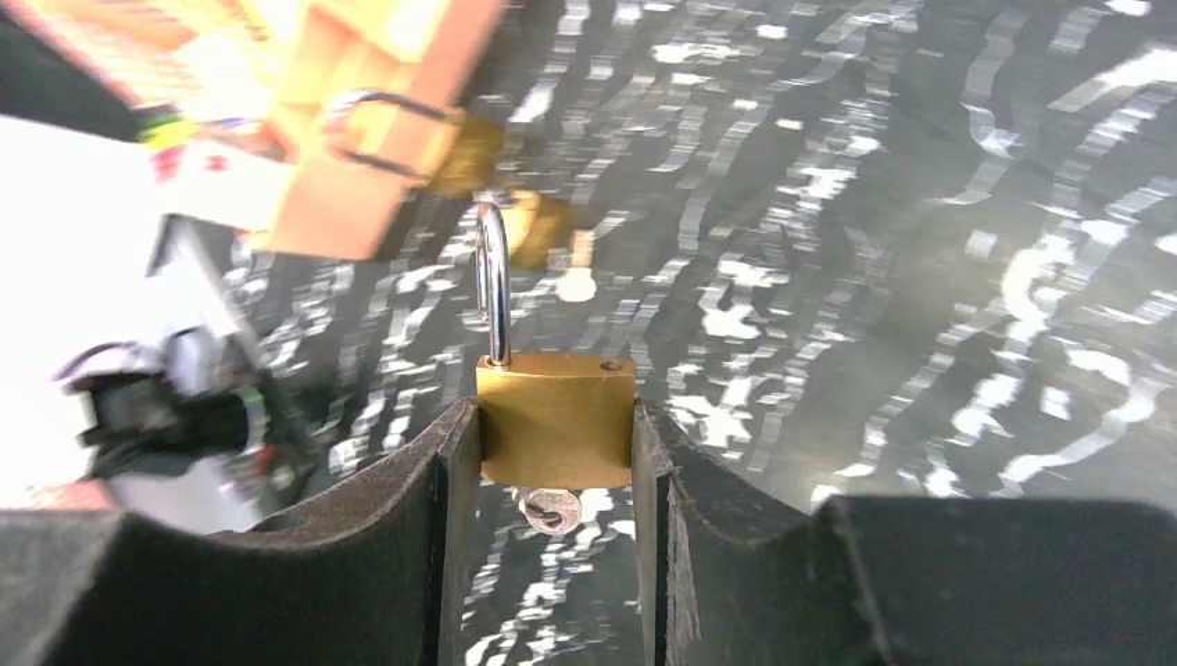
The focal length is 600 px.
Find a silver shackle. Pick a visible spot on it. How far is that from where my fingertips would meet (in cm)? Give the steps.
Where the fingertips would meet: pixel (557, 410), depth ~ 14.9 cm
Silver shackle: pixel (496, 308), depth ~ 13.9 cm
Forward = object depth - fingertip depth = 13.9 - 14.9 = -1.0 cm
Right of the fingertips ~ -1.4 cm
Down from the fingertips ~ -2.5 cm
Straight-line distance = sqrt(forward**2 + right**2 + down**2) = sqrt((-1.0)**2 + (-1.4)**2 + (-2.5)**2) = 3.0 cm
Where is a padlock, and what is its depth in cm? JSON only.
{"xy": [553, 396], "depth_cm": 13.8}
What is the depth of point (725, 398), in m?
0.313
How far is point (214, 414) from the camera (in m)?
0.529
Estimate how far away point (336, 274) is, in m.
0.517
